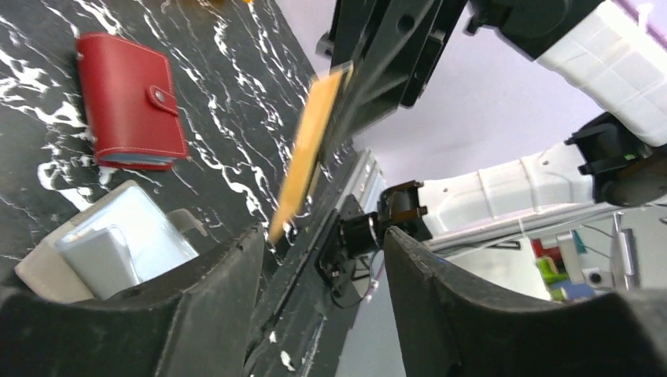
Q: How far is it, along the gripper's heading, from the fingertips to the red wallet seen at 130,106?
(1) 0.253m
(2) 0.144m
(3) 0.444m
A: (2) 0.144m
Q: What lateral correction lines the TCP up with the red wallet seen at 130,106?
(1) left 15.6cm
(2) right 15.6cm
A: (1) left 15.6cm
